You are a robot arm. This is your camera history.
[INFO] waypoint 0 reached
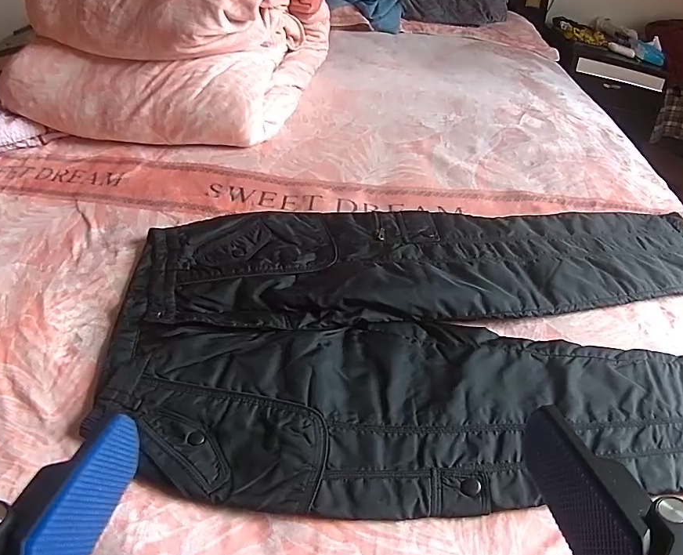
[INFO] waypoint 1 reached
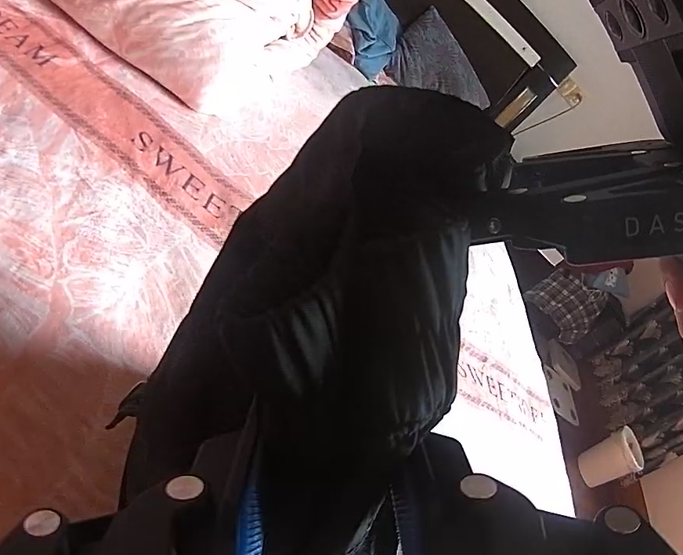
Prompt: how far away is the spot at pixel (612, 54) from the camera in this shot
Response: 172.3 cm

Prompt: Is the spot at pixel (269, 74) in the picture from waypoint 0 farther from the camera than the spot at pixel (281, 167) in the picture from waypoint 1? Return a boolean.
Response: true

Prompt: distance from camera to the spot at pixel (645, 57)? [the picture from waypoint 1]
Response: 14.9 cm

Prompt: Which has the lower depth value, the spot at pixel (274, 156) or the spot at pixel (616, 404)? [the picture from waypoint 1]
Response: the spot at pixel (274, 156)

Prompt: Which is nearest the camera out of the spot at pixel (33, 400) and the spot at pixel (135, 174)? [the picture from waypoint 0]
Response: the spot at pixel (33, 400)

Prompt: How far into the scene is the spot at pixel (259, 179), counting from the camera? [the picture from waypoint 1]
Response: 69.7 cm

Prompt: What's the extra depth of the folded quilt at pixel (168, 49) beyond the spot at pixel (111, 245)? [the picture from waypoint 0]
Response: 10.8 cm

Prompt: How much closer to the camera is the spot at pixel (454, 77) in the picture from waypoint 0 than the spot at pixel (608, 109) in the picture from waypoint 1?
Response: 72.0 cm

